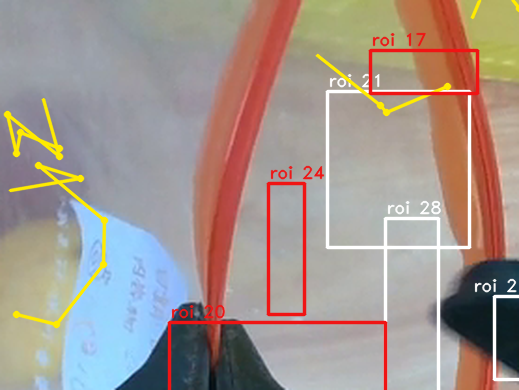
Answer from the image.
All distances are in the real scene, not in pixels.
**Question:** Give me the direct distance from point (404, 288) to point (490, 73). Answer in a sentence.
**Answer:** As the crow flies, point (404, 288) to point (490, 73) is 14.3 centimeters.

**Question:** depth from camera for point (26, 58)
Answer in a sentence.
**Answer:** Point (26, 58) appears at a camera distance of 37.1 centimeters.

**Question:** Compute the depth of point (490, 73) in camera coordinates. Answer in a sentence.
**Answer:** The scene depth at point (490, 73) is 46.6 centimeters.

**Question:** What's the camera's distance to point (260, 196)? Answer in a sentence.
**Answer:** Measured from the camera, point (260, 196) is 42.1 centimeters away.

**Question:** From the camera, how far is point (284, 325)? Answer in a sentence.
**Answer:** From where the picture was taken, point (284, 325) is about 42.4 centimeters away.

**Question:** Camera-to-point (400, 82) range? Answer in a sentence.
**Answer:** Point (400, 82) has a depth from the camera of 46.6 centimeters.

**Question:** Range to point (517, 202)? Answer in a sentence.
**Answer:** Along the camera's viewing axis, point (517, 202) is 50.2 centimeters out.

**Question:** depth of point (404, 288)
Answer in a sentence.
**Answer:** In camera coordinates, point (404, 288) has a depth of 46.0 centimeters.

